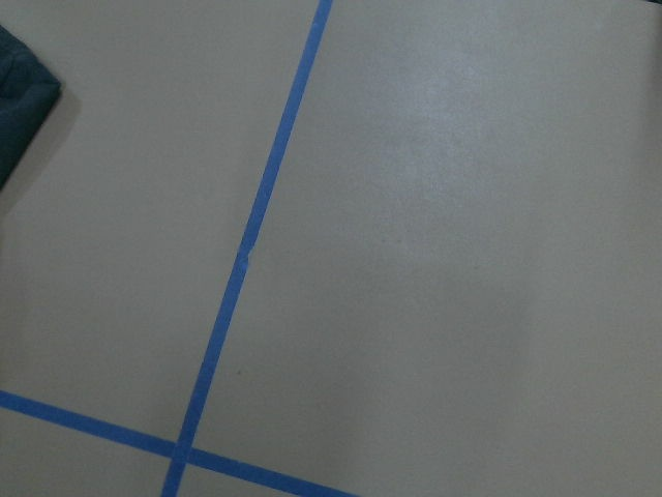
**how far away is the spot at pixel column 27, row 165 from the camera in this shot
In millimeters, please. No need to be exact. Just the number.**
345

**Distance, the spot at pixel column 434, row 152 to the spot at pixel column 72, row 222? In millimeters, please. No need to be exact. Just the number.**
261

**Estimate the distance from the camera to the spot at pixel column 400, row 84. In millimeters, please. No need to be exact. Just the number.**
355

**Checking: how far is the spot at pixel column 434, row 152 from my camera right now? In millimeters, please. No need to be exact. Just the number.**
345

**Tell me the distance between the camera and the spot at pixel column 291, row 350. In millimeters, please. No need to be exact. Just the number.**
317

